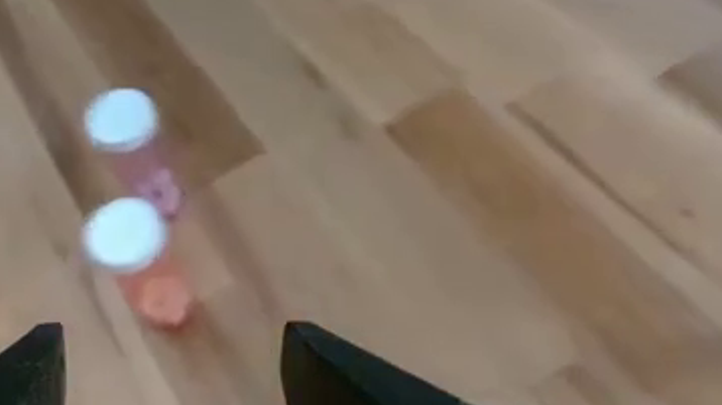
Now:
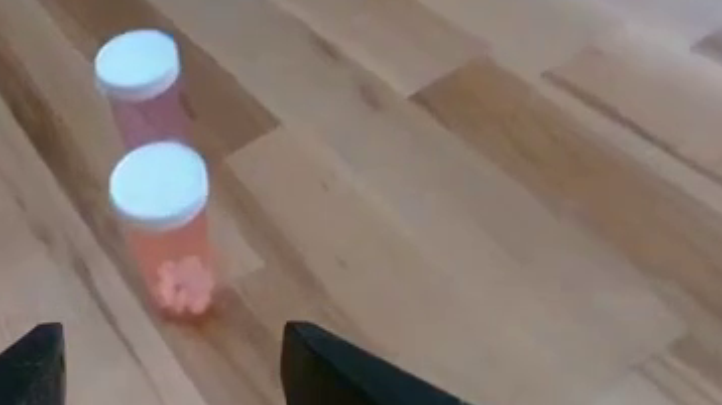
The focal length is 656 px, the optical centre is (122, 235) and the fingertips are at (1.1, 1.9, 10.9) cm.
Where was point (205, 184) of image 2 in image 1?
[162, 235]
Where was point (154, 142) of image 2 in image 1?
[124, 197]
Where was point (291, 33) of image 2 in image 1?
[285, 55]
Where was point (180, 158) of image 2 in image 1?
[142, 214]
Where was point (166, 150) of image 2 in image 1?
[132, 205]
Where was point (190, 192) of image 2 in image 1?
[150, 243]
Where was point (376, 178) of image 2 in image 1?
[339, 205]
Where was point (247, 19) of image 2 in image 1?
[247, 41]
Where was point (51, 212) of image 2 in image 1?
[68, 230]
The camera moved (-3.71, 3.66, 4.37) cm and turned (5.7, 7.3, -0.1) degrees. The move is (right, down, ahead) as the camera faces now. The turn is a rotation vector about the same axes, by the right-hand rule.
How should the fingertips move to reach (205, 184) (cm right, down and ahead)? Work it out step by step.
Same point in image 1: (162, 235)
Lens distortion: small
With the camera's turn undone = (162, 235) rotated by (-5.7, -7.3, 0.1) degrees = (78, 301)
Disparity in x = 78 - 205 = -127 px
Pixels from centre = 78 - 122 = -44 px
Depth = (focal length * move right - pixels from centre * move ahead) / disparity = (656 * (-3.71) - (-44) * 4.37) / (-127) = (-2433.76 - (-192.28)) / (-127) = -2241.48 / (-127) = 17.6 cm
Right of the camera = (x - centre x) * depth / focal length = (205 - 122) * 17.6 / 656 = 2.2 cm
Down from the camera = (y - centre y) * depth / focal length = (184 - 235) * 17.6 / 656 = -1.4 cm
From the fingertips = (right, down, depth) - fingertips = (2.2, -1.4, 17.6) - (1.1, 1.9, 10.9) = (1.1, -3.3, 6.7) cm
Between the fingers? no
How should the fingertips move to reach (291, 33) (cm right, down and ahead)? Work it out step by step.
Same point in image 1: (285, 55)
Lens distortion: small
With the camera's turn undone = (285, 55) rotated by (-5.7, -7.3, 0.1) degrees = (196, 127)
Disparity in x = 196 - 291 = -95 px
Pixels from centre = 196 - 122 = 74 px
Depth = (focal length * move right - pixels from centre * move ahead) / disparity = (656 * (-3.71) - 74 * 4.37) / (-95) = (-2433.76 - 323.38) / (-95) = -2757.14 / (-95) = 29.0 cm
Right of the camera = (x - centre x) * depth / focal length = (291 - 122) * 29.0 / 656 = 7.5 cm
Down from the camera = (y - centre y) * depth / focal length = (33 - 235) * 29.0 / 656 = -8.9 cm
From the fingertips = (right, down, depth) - fingertips = (7.5, -8.9, 29.0) - (1.1, 1.9, 10.9) = (6.4, -10.8, 18.1) cm
Between the fingers? no
